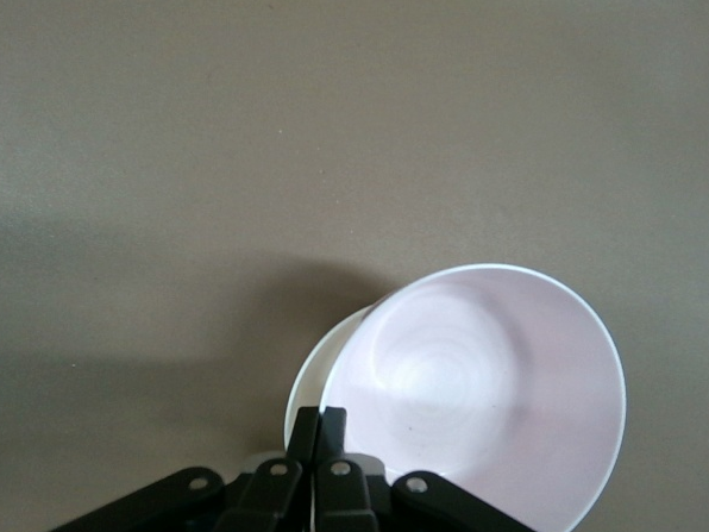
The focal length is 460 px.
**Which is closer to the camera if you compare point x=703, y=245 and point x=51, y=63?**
Point x=51, y=63

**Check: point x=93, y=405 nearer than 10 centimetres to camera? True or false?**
False

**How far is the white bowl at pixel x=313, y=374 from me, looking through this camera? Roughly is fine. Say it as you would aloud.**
Twenty-three centimetres

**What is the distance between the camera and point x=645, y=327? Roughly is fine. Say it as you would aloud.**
Twenty-nine centimetres

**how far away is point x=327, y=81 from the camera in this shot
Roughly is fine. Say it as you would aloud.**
Twenty-four centimetres

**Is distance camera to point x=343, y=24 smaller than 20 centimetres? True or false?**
False

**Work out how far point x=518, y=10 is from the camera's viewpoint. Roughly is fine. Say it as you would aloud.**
Twenty-seven centimetres

